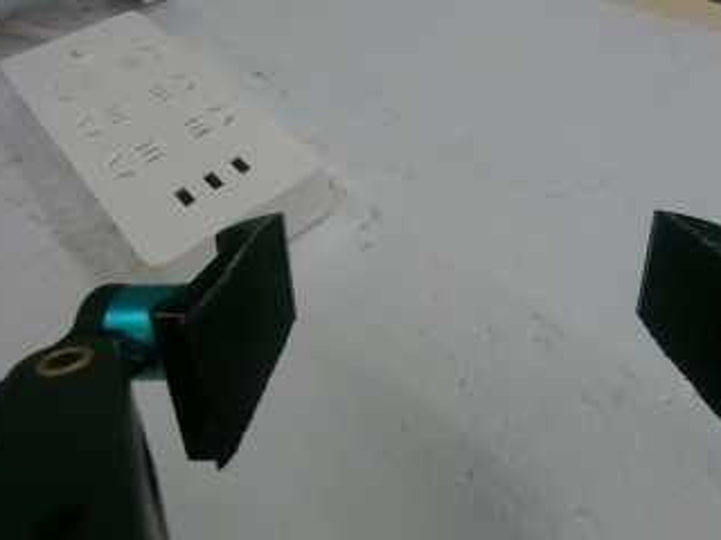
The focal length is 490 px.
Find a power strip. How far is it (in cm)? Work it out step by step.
Location: (190, 165)
Endpoints: (92, 192), (231, 88)
Apparent span = sqrt((231 - 92)**2 + (192 - 88)**2) = 174 px
True span ~ 8.6 cm
Distance from the camera = focal length * true span / apparent span = 490 * 8.6 / 174 = 24.2 cm
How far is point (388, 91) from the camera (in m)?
0.302
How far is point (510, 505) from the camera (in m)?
0.161
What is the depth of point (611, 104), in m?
0.283
